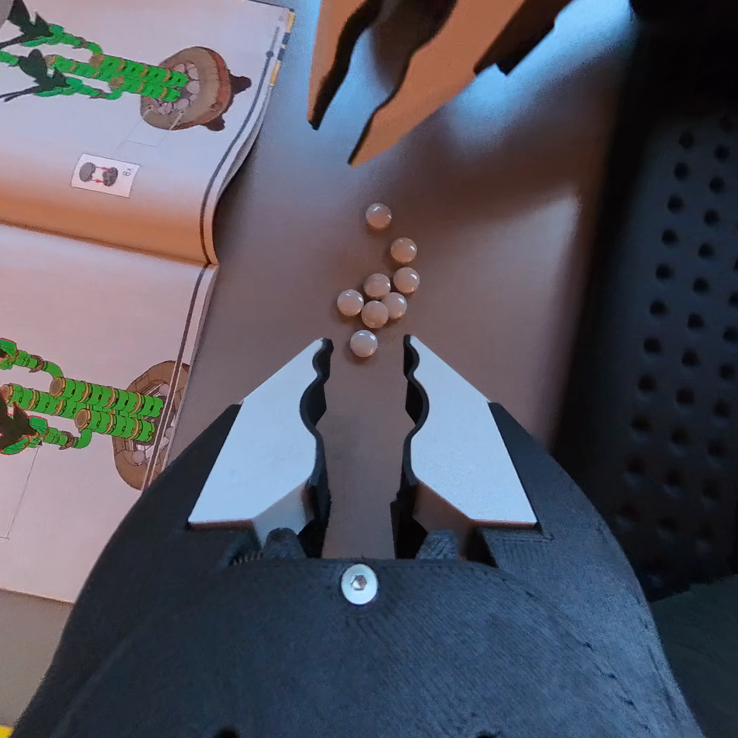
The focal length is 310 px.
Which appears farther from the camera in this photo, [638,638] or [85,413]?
[85,413]

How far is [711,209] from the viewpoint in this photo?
7.04 inches

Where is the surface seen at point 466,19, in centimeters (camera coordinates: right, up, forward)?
(3.6, 12.9, 11.5)

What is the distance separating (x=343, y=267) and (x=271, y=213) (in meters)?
0.056

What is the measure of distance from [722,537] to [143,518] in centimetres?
25.1

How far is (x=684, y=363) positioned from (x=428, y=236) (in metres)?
0.157

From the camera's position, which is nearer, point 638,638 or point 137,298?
point 638,638

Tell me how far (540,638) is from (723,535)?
0.651ft

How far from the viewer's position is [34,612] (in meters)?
0.162

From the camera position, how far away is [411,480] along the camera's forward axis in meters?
0.072

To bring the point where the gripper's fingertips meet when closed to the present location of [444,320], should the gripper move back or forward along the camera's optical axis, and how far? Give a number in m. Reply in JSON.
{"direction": "forward", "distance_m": 0.035}

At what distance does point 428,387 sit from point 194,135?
8.19 inches

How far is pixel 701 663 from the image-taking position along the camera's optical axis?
11.5 cm

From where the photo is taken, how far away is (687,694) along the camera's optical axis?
0.345ft

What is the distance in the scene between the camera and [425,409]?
9.3cm

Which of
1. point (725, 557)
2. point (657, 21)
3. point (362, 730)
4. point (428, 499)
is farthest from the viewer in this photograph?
point (657, 21)

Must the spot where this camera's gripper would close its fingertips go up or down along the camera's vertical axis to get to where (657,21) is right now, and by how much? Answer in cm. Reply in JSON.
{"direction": "up", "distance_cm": 21.1}

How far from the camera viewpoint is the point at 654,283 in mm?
171

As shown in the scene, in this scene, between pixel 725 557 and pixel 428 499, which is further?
pixel 725 557

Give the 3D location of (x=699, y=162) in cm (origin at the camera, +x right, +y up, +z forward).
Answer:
(19.4, 12.2, 18.2)

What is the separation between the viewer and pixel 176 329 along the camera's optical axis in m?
0.179

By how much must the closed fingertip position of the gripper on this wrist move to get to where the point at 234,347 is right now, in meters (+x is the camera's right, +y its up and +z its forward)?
(-0.079, -0.002, 0.029)

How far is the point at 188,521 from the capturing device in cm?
6.4

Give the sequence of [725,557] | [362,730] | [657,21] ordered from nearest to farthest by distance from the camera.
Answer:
1. [362,730]
2. [725,557]
3. [657,21]

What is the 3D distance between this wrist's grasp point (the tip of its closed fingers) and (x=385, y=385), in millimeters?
39

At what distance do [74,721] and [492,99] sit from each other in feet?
0.998

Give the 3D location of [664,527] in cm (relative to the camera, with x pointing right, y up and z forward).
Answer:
(14.8, -7.9, 15.6)
